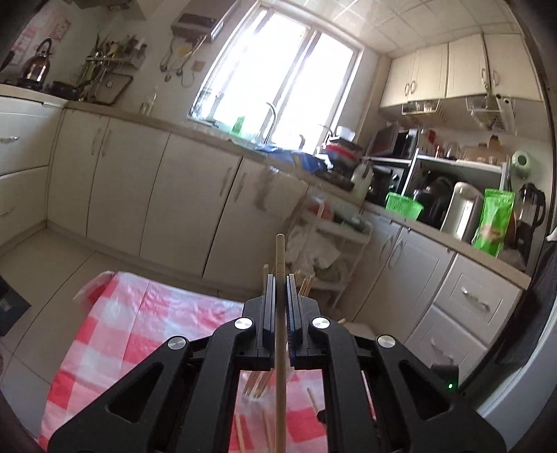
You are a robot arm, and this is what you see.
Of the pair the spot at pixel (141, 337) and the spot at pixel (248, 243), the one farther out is the spot at pixel (248, 243).
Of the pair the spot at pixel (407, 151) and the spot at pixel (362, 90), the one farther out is the spot at pixel (362, 90).
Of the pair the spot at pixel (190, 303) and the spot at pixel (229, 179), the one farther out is the spot at pixel (229, 179).
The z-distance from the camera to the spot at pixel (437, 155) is 101.7 cm.
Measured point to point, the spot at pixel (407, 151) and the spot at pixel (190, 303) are 150.8 cm apart.
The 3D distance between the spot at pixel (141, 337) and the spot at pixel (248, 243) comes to 85.1 cm.
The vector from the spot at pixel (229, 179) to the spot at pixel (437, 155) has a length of 125.9 cm.
